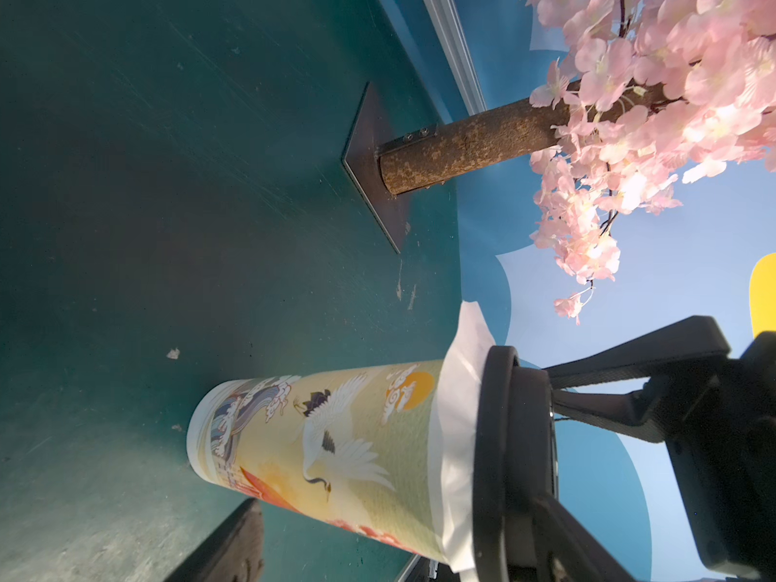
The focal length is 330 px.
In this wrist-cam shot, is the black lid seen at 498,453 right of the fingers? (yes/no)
Yes.
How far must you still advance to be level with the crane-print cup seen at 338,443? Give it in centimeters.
3.1 centimeters.
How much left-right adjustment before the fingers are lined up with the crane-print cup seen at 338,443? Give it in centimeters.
Left: 2.5 centimeters.
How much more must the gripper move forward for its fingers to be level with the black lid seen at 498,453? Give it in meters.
0.009 meters.
